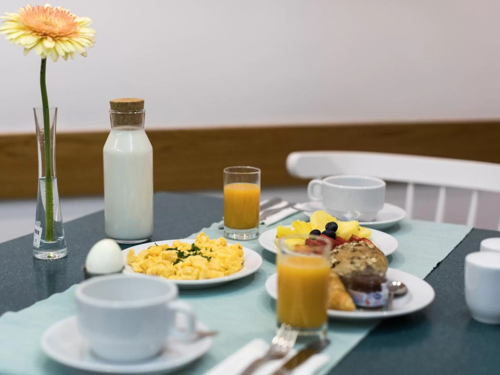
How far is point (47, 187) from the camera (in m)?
1.182
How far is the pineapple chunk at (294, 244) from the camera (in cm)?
102.3
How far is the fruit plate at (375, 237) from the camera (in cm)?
123.7
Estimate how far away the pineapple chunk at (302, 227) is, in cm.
123.3
